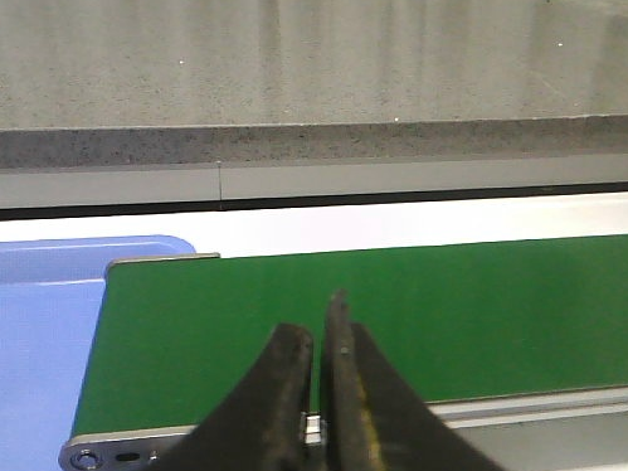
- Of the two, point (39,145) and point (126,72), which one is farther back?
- Point (126,72)
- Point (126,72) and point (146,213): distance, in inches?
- 7.2 inches
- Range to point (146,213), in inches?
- 24.7 inches
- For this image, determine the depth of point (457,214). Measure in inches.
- 25.2 inches
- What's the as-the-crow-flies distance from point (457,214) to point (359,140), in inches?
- 5.2 inches
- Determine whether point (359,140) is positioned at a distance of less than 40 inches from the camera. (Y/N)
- Y
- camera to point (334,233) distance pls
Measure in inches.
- 23.8 inches
